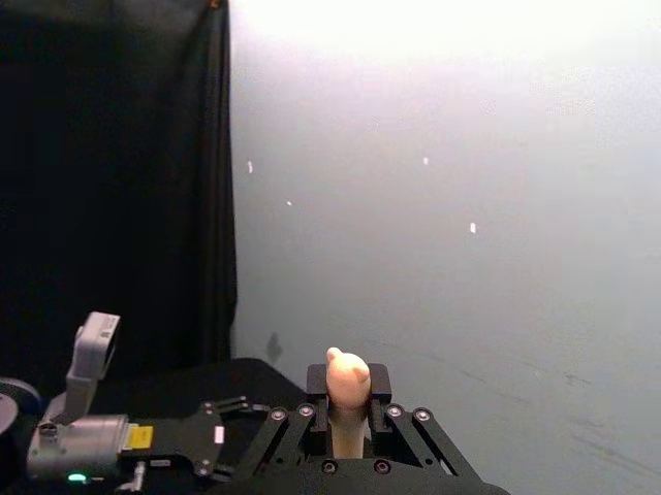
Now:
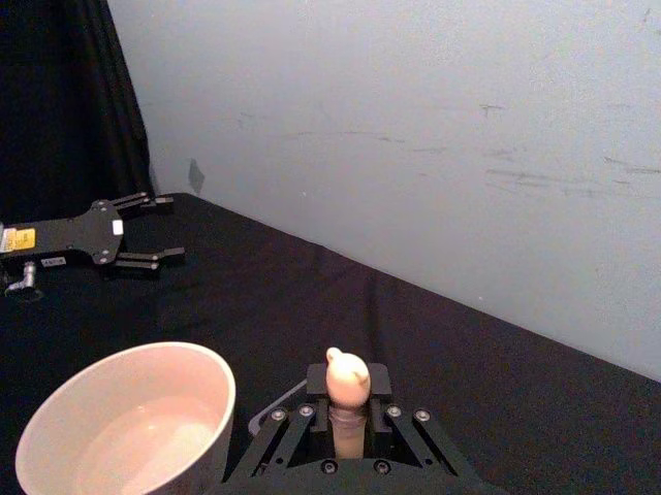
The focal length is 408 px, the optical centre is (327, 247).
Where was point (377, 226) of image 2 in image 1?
hidden
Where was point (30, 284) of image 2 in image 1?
[139, 487]
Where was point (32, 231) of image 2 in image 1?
[150, 429]
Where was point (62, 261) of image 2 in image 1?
[167, 463]
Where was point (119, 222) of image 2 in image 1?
[221, 429]
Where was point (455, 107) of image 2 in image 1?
[538, 365]
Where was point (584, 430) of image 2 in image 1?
out of view
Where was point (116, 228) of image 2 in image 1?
[217, 435]
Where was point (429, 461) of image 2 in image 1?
on the gripper
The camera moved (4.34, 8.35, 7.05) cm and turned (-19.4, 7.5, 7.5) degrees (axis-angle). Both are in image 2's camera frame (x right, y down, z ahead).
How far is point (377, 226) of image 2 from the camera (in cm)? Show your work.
Match in image 1: hidden, so can't triangulate
Depth by eye: about 53.3 cm
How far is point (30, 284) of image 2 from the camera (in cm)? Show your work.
Match in image 1: (139, 487)
Lens distortion: small
Without the rotation = (139, 487) rotated by (19.4, -7.5, -7.5) degrees = (124, 359)
Disparity in x = 124 - 30 = 94 px
Pixels from centre = 124 - 327 = -203 px
Depth = (focal length * move right - pixels from centre * move ahead) / disparity = (408 * 4.34 - (-203) * 7.05) / 94 = (1770.72 - (-1431.15)) / 94 = 3201.87 / 94 = 34.1 cm
